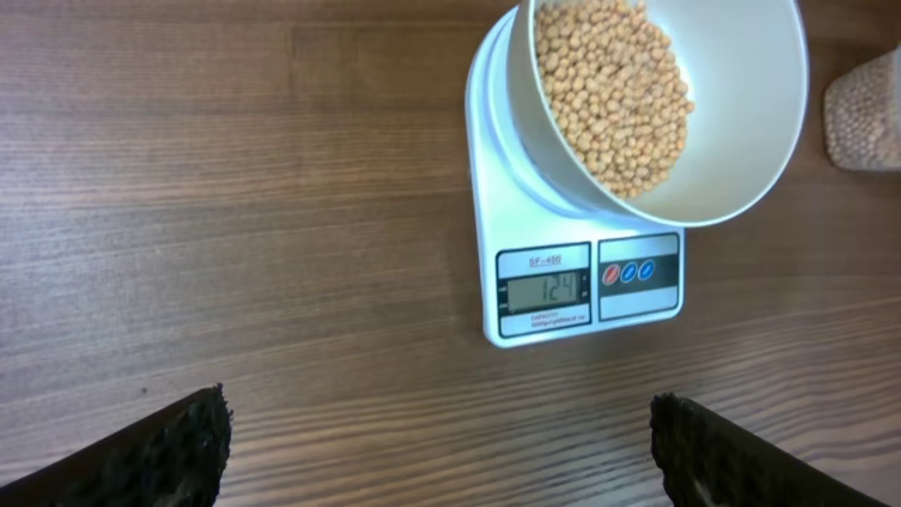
Q1. Is the white kitchen scale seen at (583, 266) beyond where the jaws end up after a 300 millimeters advance along their pointing direction? (Y/N)
A1. N

Q2. Operator question: is the white kitchen scale on the right of the gripper? (Y/N)
A2. Y

Q3. What move do the gripper fingers need, in their own frame, to reach the white bowl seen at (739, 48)?
A3. 169 millimeters right, 64 millimeters up, 220 millimeters forward

